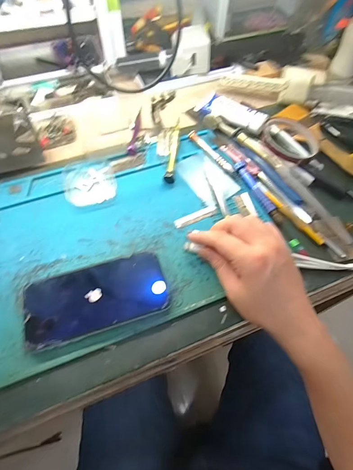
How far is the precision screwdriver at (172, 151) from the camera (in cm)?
41.0
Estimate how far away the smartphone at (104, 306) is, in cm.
30.1
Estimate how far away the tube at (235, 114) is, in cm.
44.7
